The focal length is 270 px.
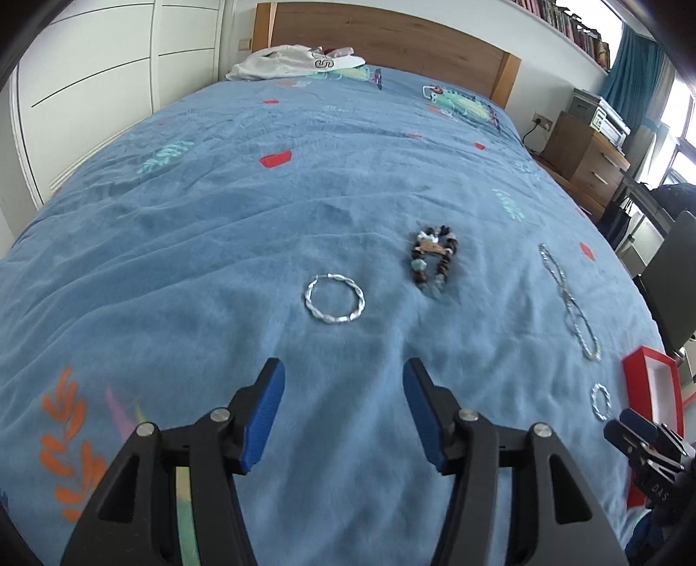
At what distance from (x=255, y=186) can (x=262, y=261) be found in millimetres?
98

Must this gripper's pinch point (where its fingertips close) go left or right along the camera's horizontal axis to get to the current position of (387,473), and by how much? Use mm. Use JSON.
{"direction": "right", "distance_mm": 23}

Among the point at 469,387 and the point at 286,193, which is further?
the point at 286,193

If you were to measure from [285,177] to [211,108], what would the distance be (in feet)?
1.455

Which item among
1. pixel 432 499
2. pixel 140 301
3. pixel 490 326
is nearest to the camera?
pixel 432 499

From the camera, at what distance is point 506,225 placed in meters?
0.290

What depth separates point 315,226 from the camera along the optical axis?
8.47 inches

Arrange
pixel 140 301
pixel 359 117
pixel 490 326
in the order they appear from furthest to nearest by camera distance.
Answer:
pixel 359 117 → pixel 490 326 → pixel 140 301

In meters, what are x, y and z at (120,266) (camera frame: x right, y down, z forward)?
(-0.179, -0.021, 0.157)

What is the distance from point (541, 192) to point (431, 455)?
0.654m

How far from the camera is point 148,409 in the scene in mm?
111

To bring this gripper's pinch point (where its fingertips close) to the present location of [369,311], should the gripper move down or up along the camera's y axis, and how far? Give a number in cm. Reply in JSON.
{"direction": "up", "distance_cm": 2.3}

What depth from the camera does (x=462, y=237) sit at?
0.803 feet

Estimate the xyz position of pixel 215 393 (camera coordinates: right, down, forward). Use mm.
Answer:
(-71, 55, 127)

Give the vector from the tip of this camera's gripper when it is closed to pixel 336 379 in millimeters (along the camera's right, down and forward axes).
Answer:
(-4, 13, 15)

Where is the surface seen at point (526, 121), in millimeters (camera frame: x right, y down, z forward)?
(1197, -1131, 1183)

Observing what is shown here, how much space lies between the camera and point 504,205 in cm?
33.6

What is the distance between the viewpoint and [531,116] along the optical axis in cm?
113.9

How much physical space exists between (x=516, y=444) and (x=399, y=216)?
220 mm

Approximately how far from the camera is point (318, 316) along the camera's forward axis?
0.166 meters

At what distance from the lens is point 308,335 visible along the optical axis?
0.158 meters

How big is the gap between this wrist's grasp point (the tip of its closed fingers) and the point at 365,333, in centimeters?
3.9

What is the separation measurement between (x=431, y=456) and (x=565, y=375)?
0.190 meters

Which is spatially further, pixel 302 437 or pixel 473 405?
pixel 473 405

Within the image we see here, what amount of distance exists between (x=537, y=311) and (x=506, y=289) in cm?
3.9

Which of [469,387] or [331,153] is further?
[331,153]

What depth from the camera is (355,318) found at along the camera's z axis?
17.2 cm
